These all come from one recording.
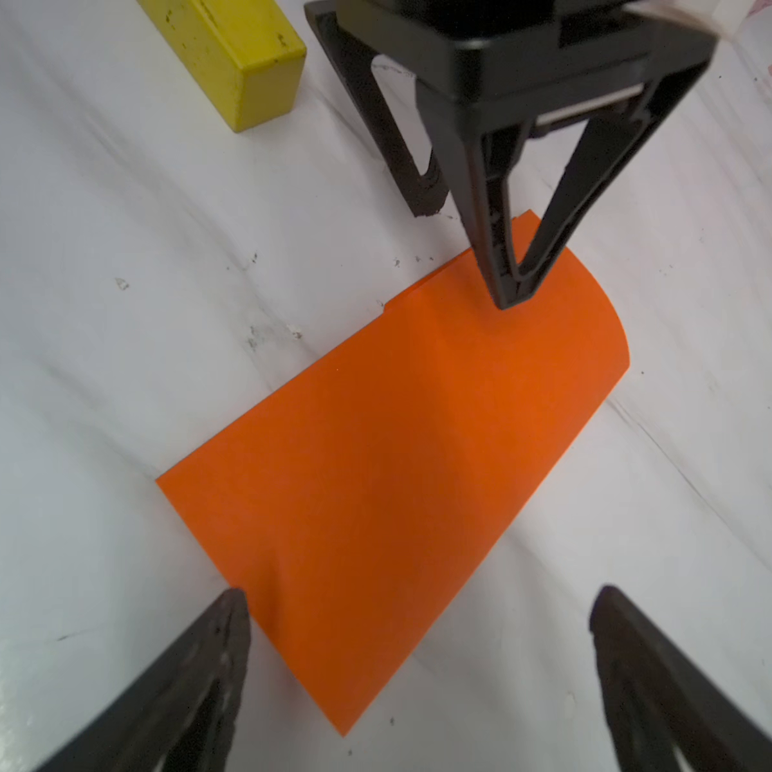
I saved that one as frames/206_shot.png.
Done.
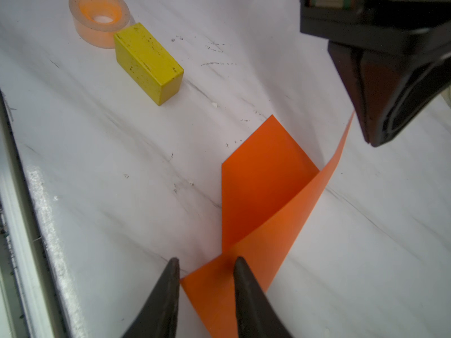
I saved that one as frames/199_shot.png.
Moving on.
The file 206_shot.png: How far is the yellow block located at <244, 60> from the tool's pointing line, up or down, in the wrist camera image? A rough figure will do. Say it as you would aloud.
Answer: Up eleven centimetres.
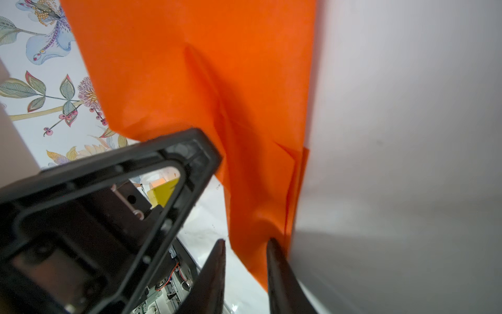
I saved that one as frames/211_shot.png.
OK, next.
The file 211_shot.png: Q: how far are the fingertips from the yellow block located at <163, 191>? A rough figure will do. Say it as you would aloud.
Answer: Twelve centimetres.
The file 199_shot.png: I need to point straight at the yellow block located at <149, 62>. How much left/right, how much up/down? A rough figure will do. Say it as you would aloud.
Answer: Left five centimetres, up eight centimetres.
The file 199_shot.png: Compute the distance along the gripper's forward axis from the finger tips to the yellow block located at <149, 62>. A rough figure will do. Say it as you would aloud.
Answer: Twelve centimetres.
